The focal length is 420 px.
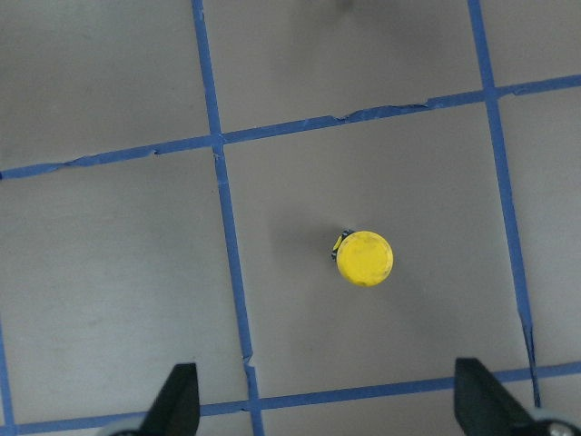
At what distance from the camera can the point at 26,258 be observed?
39.6cm

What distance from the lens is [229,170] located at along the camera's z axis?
1.239 ft

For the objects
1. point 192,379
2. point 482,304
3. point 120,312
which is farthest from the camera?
point 120,312

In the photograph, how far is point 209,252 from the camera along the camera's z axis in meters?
0.380

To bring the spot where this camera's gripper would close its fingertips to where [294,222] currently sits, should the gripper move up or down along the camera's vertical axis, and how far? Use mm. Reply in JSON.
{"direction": "up", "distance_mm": 55}

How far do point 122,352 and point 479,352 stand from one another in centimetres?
32.0

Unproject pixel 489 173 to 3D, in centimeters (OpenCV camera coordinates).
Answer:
(16.9, -4.0, 35.9)

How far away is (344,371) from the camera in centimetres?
37.2

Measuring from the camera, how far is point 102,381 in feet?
1.284

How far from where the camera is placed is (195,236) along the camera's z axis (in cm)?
38.1

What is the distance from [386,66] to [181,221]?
22.6 cm

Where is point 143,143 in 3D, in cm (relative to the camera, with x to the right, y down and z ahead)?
(-13.5, -7.0, 38.5)

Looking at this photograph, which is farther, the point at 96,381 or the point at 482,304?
the point at 96,381

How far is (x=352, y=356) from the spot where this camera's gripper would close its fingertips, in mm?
224

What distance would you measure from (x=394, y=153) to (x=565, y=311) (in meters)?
0.198

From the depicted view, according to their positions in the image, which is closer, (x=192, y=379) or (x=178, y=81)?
(x=192, y=379)

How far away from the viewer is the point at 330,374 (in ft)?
1.222

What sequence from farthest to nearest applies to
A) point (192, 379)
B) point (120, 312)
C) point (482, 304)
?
point (120, 312)
point (482, 304)
point (192, 379)

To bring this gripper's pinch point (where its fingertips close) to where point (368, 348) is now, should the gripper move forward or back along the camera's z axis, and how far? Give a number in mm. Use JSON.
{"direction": "forward", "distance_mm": 209}

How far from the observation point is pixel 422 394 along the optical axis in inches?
14.39

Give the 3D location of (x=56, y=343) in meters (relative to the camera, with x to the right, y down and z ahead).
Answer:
(-0.221, 0.117, 0.395)

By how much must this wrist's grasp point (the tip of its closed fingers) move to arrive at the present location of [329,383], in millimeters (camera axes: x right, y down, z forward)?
(22, 88, 212)

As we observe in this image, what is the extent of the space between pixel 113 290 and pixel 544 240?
1.256 ft

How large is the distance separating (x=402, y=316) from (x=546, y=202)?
0.509ft

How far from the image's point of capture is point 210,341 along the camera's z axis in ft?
1.252

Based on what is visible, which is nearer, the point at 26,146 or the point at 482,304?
the point at 482,304

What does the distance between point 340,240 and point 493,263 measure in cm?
13.2
